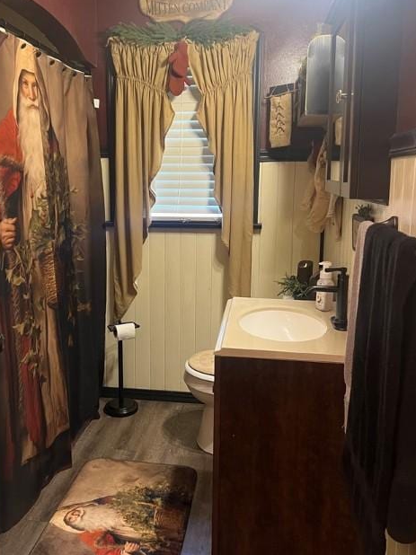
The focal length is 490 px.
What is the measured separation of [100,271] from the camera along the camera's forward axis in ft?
9.32

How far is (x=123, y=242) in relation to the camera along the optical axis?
9.50 ft

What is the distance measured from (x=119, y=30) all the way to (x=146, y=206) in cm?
100

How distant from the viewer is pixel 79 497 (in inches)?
85.8

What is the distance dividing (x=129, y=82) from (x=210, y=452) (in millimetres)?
2065

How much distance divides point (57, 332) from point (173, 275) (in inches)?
35.5

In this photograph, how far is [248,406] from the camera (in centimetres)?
160

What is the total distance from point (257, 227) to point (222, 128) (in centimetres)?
60

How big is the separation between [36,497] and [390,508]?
171 centimetres

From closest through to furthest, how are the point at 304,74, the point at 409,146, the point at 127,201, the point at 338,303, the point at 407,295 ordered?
1. the point at 407,295
2. the point at 409,146
3. the point at 338,303
4. the point at 304,74
5. the point at 127,201

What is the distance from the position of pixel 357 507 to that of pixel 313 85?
150 centimetres

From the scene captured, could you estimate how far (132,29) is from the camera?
2695 mm

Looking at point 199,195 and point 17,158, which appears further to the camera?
point 199,195

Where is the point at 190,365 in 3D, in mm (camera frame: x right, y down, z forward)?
(-90, 437, 2460)

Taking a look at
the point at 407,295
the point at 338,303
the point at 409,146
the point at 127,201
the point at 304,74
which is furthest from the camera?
the point at 127,201

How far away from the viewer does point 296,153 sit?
2.74 metres

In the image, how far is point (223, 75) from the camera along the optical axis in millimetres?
2678

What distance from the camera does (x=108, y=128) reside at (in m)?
2.84

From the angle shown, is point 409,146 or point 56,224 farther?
point 56,224

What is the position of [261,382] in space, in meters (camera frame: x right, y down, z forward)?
(0.17, 0.33, 1.58)

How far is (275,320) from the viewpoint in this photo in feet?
6.86

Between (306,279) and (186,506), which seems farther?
(306,279)

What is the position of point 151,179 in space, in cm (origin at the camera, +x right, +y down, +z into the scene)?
(-33, -57, 283)
